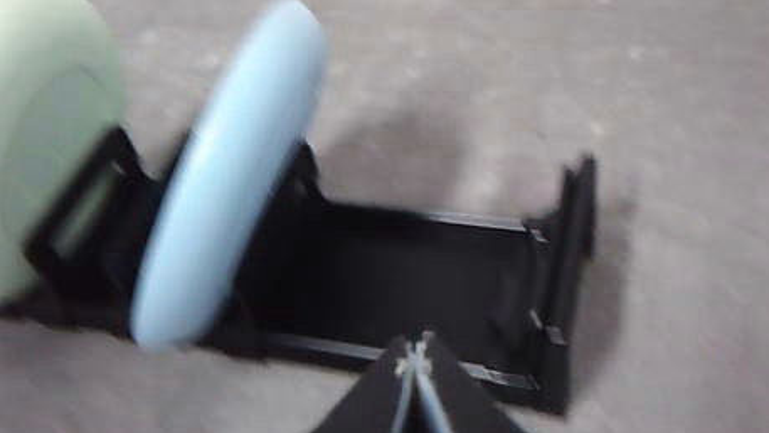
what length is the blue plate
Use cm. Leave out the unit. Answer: 18.4
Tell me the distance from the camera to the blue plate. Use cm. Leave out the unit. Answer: 32.4
